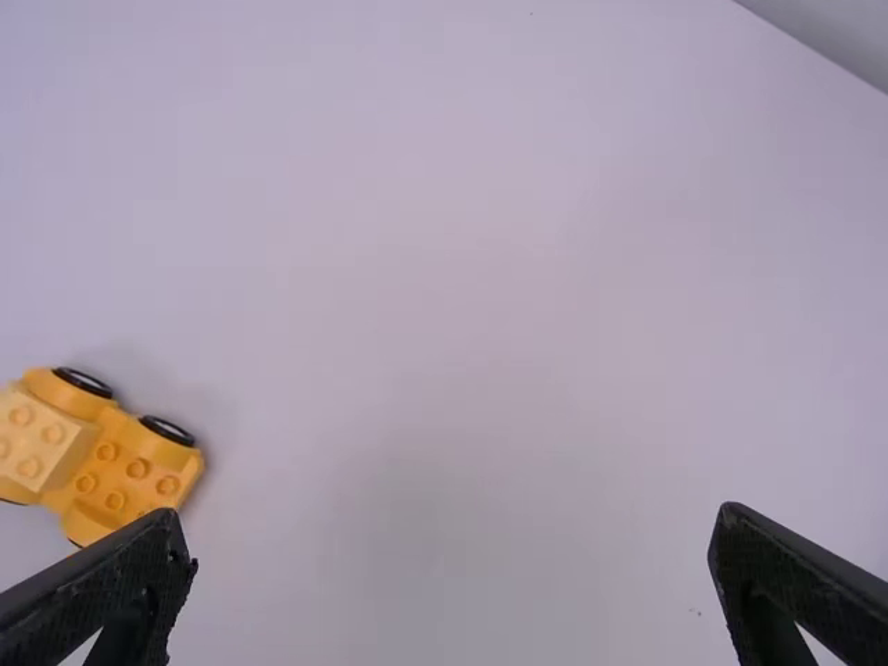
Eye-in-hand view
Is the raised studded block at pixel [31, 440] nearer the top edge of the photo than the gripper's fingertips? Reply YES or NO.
YES.
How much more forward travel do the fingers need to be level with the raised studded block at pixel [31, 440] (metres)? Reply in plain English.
The raised studded block at pixel [31, 440] lies ahead of the gripper tips, along the gripper axis, by 0.117 metres.
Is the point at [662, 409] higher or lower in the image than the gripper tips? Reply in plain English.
The point at [662, 409] is higher in the image.
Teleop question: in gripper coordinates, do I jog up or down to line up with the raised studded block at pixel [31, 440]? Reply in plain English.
For pointing at the raised studded block at pixel [31, 440], the required vertical shift in the end effector's frame is down.
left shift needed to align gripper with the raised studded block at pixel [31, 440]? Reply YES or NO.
YES
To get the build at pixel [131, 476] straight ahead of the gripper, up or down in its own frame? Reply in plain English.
In the end effector's frame, the vertical direction toward the build at pixel [131, 476] is down.
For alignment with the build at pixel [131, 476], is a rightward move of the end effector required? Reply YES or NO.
NO
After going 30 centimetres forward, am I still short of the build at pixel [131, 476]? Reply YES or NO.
NO
